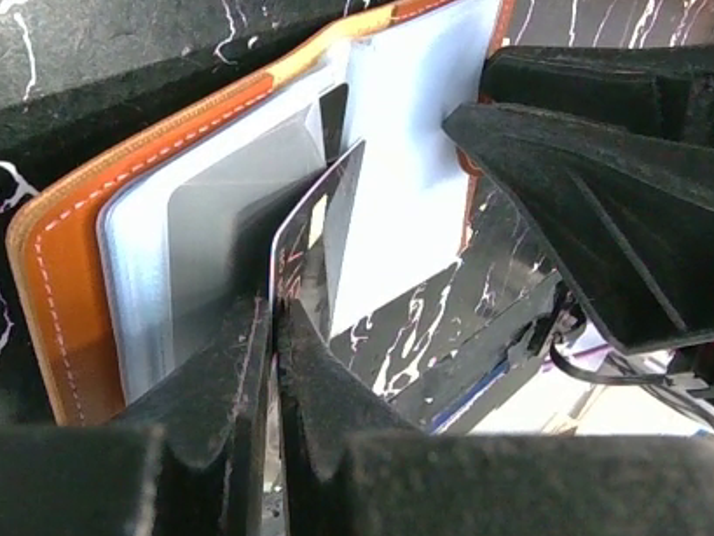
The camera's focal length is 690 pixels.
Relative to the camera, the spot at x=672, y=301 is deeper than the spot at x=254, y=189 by 1.8 inches.
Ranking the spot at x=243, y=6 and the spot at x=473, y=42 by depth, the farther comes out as the spot at x=473, y=42.
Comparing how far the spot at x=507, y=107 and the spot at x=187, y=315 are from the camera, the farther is the spot at x=507, y=107.
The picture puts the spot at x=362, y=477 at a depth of 1.3 inches.
